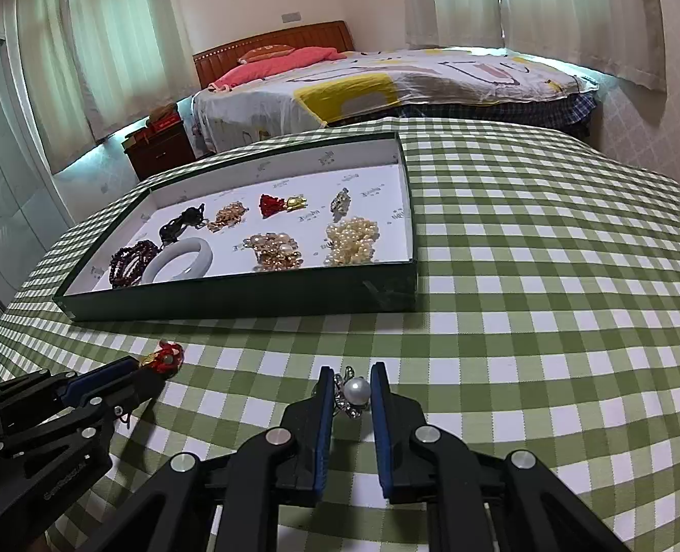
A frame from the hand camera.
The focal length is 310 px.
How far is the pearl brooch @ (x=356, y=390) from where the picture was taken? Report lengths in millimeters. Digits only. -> 122
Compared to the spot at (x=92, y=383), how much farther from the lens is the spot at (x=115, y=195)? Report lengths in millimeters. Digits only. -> 1943
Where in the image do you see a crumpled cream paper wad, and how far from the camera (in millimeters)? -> Not in the image.
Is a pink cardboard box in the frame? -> No.
